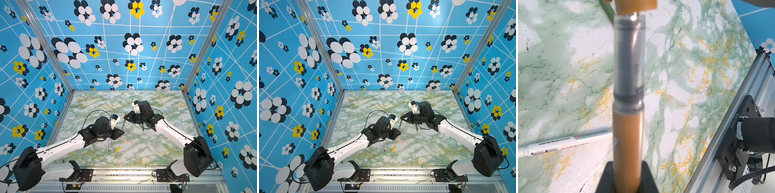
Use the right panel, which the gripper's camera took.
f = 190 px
> Between the black motor housing at pixel (757,136) and the white pen at pixel (555,144), what's the distance?
A. 36.3 centimeters
B. 3.5 centimeters
C. 16.7 centimeters
D. 7.7 centimeters
A. 36.3 centimeters
> Between the spot at pixel (523,42) and the spot at pixel (603,118), what's the distance?
A. 6.9 centimeters
B. 23.4 centimeters
C. 43.1 centimeters
D. 12.7 centimeters
D. 12.7 centimeters
> Between the spot at pixel (650,42) and the spot at pixel (549,105), what's the distance?
A. 18.5 centimeters
B. 8.8 centimeters
C. 38.8 centimeters
D. 4.2 centimeters
A. 18.5 centimeters
> Between the spot at pixel (554,160) and the spot at pixel (539,185), what's the distance?
A. 10.5 centimeters
B. 5.0 centimeters
C. 2.3 centimeters
D. 1.1 centimeters
C. 2.3 centimeters
> The white pen at pixel (555,144) — depth?
A. 10.7 centimeters
B. 19.3 centimeters
C. 63.6 centimeters
D. 35.1 centimeters
B. 19.3 centimeters
